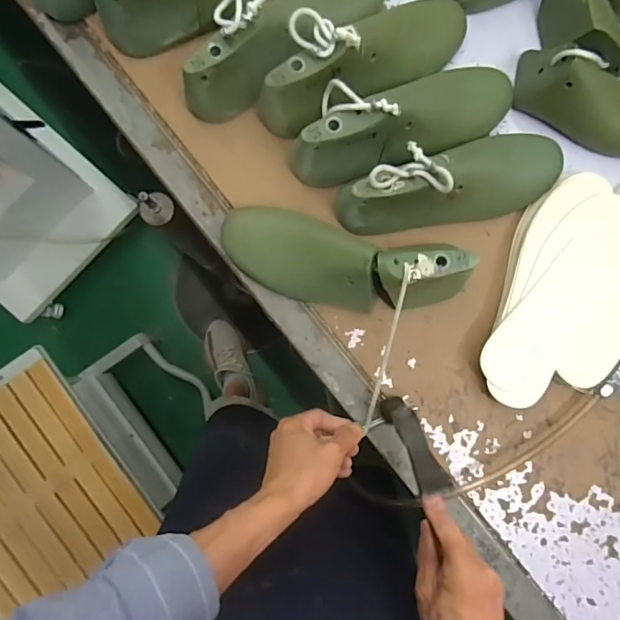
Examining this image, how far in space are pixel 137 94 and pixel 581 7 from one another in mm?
486

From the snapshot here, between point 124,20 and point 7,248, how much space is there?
0.766 metres

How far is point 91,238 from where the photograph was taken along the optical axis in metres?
1.215

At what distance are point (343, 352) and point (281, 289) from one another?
0.314ft

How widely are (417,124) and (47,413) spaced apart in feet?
2.315

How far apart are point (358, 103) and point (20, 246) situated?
947 millimetres

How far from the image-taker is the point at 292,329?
513mm

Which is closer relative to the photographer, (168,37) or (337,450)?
(337,450)

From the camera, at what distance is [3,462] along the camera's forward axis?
0.779 meters

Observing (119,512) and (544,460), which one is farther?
(119,512)

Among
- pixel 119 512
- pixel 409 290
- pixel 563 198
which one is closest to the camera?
pixel 409 290

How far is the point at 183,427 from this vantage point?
4.145 feet

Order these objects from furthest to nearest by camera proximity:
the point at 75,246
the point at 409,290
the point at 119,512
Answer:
the point at 75,246 → the point at 119,512 → the point at 409,290

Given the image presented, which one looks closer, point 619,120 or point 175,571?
point 175,571

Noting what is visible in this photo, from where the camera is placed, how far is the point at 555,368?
485mm

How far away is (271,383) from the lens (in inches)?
49.22

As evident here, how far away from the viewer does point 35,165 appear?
1047mm

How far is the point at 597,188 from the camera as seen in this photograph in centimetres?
50.2

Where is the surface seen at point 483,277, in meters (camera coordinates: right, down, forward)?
(0.196, -0.036, 0.517)

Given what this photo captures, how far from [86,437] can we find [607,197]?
2.648 ft

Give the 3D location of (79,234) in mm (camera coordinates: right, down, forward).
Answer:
(-554, -182, 1190)

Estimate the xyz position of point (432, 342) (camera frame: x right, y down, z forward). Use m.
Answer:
(0.137, 0.035, 0.513)

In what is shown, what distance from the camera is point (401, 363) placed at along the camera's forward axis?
0.510 meters
